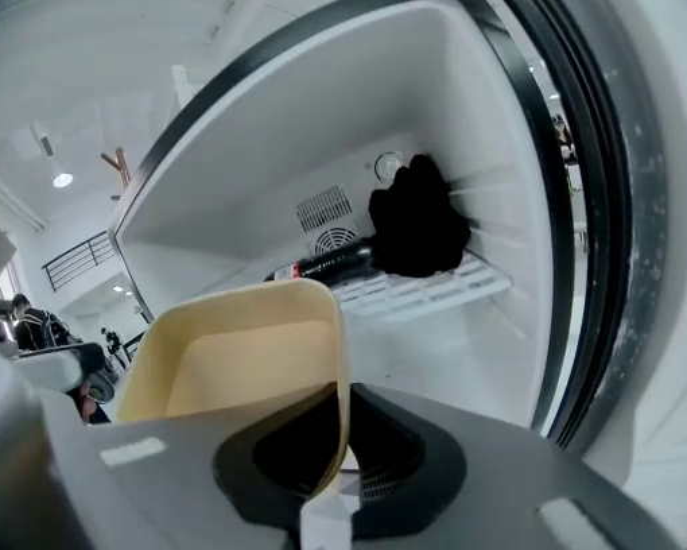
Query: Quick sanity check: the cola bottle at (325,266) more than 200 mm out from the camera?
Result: Yep
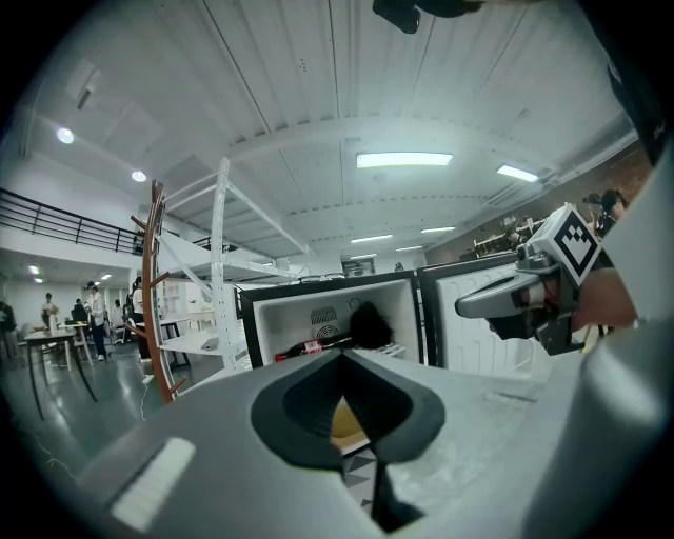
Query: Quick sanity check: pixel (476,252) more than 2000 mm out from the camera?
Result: Yep
